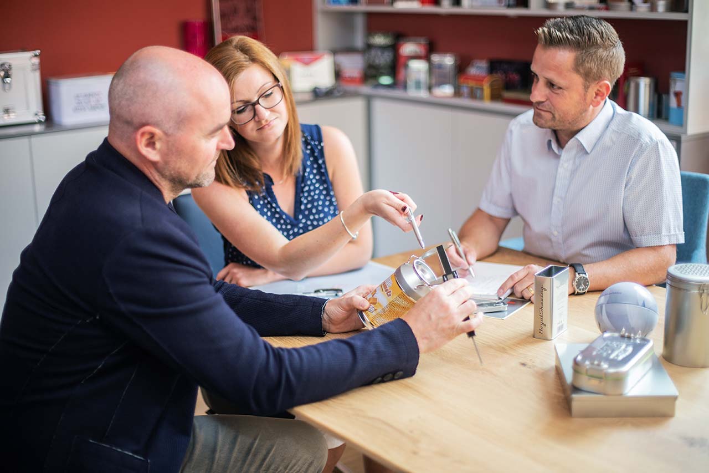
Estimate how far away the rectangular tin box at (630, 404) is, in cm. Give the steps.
Edge pixels: (560, 382), (672, 382)
Real size ≈ 18.7 cm
Apparent size = 672 - 560 = 112 px
Focal length ≈ 790 px
Distance from the camera = focal length * real size / apparent size = 790 * 18.7 / 112 = 131.9 cm
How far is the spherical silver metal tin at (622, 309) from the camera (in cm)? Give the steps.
Edge pixels: (594, 309), (658, 309)
Real size ≈ 12.6 cm
Apparent size = 658 - 594 = 64 px
Distance from the camera = focal length * real size / apparent size = 790 * 12.6 / 64 = 155.5 cm
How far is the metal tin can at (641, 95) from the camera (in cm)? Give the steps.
Edge pixels: (645, 76), (645, 117)
Real size ≈ 16.3 cm
Apparent size = 117 - 76 = 41 px
Distance from the camera = focal length * real size / apparent size = 790 * 16.3 / 41 = 314.1 cm
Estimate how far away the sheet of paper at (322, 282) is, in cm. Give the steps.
Edge pixels: (269, 292), (392, 267)
Real size ≈ 33.5 cm
Apparent size = sqrt((392 - 269)^2 + (292 - 267)^2) = 126 px
Distance from the camera = focal length * real size / apparent size = 790 * 33.5 / 126 = 210.0 cm
